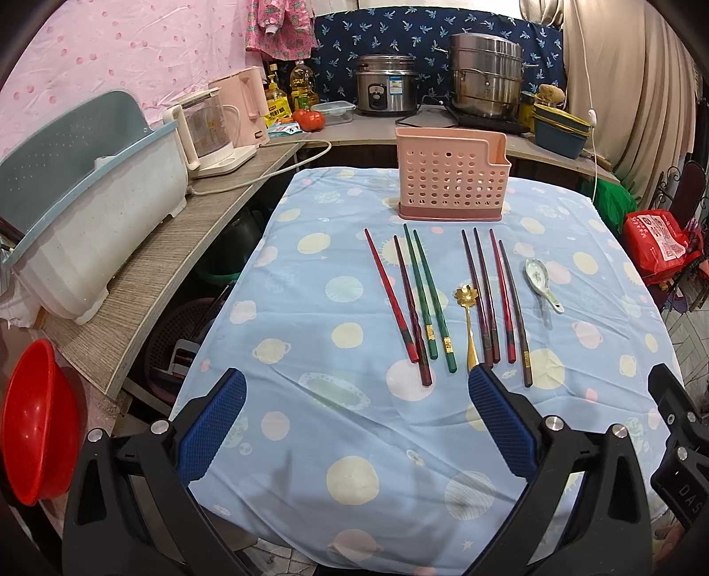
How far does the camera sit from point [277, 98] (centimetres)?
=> 79.9
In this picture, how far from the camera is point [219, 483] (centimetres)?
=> 18.8
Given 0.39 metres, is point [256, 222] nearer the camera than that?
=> no
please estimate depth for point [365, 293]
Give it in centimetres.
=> 34.0
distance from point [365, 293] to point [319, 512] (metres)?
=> 0.252
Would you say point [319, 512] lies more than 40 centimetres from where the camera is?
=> no
